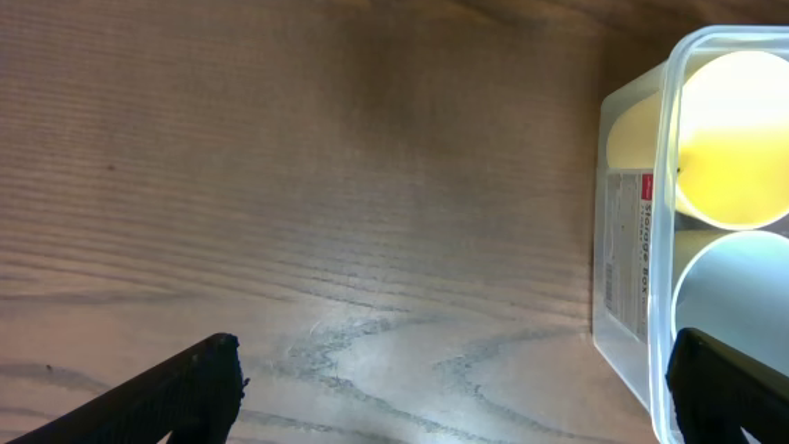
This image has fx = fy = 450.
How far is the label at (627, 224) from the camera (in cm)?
23.5
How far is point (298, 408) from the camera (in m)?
0.272
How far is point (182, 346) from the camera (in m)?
0.264
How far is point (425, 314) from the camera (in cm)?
27.7
